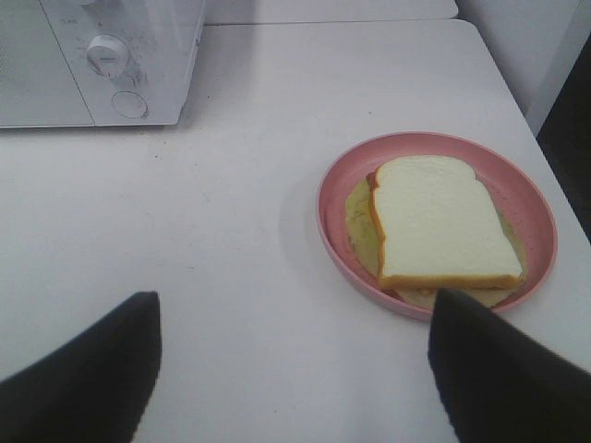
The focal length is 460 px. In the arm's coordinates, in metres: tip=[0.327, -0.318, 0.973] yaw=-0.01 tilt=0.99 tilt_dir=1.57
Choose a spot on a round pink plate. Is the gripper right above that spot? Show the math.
Round pink plate: at (337, 194)
Going straight down, the gripper lands: below the image
Gap right in the image ≈ 0.045 m
Gap up in the image ≈ 0.225 m
Image right, in the arm's axes = (cos(yaw), sin(yaw)) = (cos(-0.01), sin(-0.01)) = (1.000, -0.010)
Image up, in the arm's axes = (-sin(yaw), cos(yaw)) = (0.010, 1.000)
Move = gap right × image right + gap up × image up = 0.045 × (1.000, -0.010) + 0.225 × (0.010, 1.000) = (0.047, 0.225) m
Goal = tip + move = (0.327, -0.318) + (0.047, 0.225) = (0.374, -0.093) m
Length of the move = √(0.047² + 0.225²) = 0.230 m
Lined up (within 0.02 m)? 0.230 ≥ 0.02, so no
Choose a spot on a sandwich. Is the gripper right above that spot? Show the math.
Sandwich: at (442, 224)
Going straight down, the gripper lands: below the image
Gap right in the image ≈ 0.123 m
Gap up in the image ≈ 0.162 m
Image right, in the arm's axes = (cos(yaw), sin(yaw)) = (cos(-0.01), sin(-0.01)) = (1.000, -0.010)
Image up, in the arm's axes = (-sin(yaw), cos(yaw)) = (0.010, 1.000)
Move = gap right × image right + gap up × image up = 0.123 × (1.000, -0.010) + 0.162 × (0.010, 1.000) = (0.125, 0.161) m
Goal = tip + move = (0.327, -0.318) + (0.125, 0.161) = (0.452, -0.157) m
Length of the move = √(0.125² + 0.161²) = 0.204 m
Lined up (within 0.02 m)? 0.204 ≥ 0.02, so no
